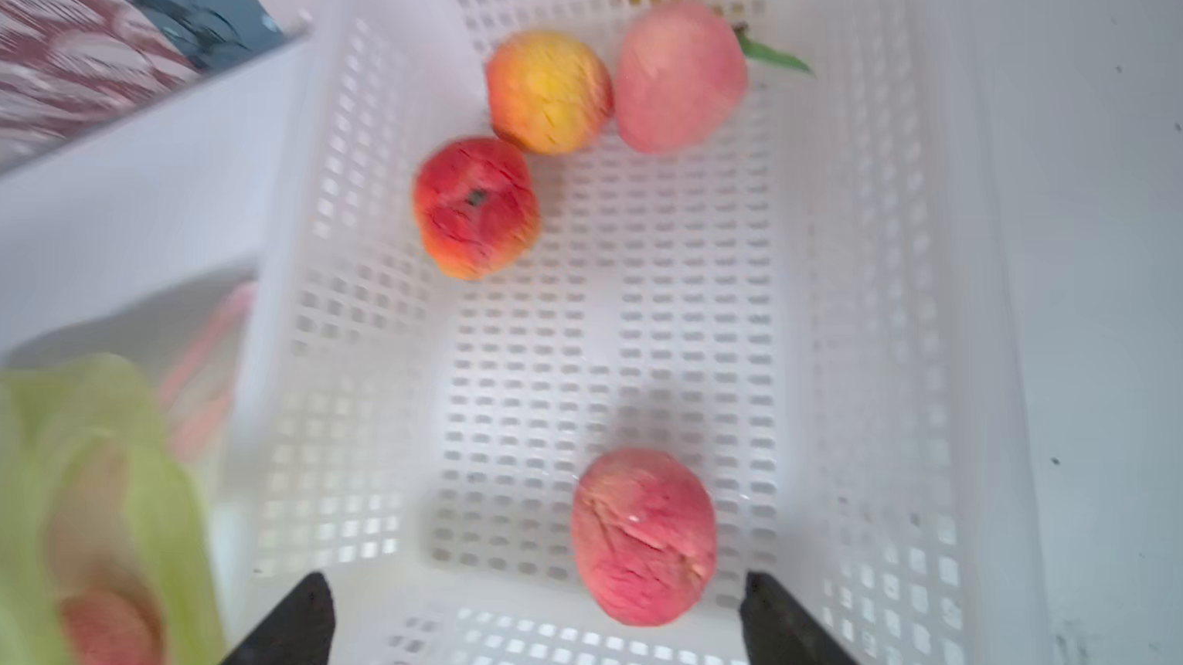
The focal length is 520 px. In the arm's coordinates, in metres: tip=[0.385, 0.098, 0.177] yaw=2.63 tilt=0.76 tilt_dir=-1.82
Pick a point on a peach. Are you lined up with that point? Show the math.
Peach: pixel (548, 74)
Where the gripper would land if lowered straight down: (607, 519)
Offset right in the image ≈ -0.022 m
Offset up in the image ≈ 0.193 m
Image right, in the arm's axes = (cos(yaw), sin(yaw)) = (cos(2.63), sin(2.63)) = (-0.872, 0.490)
Image up, in the arm's axes = (-sin(yaw), cos(yaw)) = (-0.490, -0.872)
Move = offset right × image right + offset up × image up = -0.022 × (-0.872, 0.490) + 0.193 × (-0.490, -0.872) = (-0.075, -0.179) m
New position = tip + move = (0.385, 0.098) + (-0.075, -0.179) = (0.310, -0.081) m
Length of the move = √((-0.075)² + (-0.179)²) = 0.194 m
Lined up (within 0.02 m)? 0.194 ≥ 0.02, so no
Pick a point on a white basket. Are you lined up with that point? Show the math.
White basket: pixel (749, 310)
Where the gripper would land if lowered straight down: (607, 519)
Offset right in the image ≈ 0.070 m
Offset up in the image ≈ 0.091 m
Image right, in the arm's axes = (cos(yaw), sin(yaw)) = (cos(2.63), sin(2.63)) = (-0.872, 0.490)
Image up, in the arm's axes = (-sin(yaw), cos(yaw)) = (-0.490, -0.872)
Move = offset right × image right + offset up × image up = 0.070 × (-0.872, 0.490) + 0.091 × (-0.490, -0.872) = (-0.106, -0.045) m
New position = tip + move = (0.385, 0.098) + (-0.106, -0.045) = (0.279, 0.053) m
Length of the move = √((-0.106)² + (-0.045)²) = 0.115 m
Lined up (within 0.02 m)? 0.115 ≥ 0.02, so no
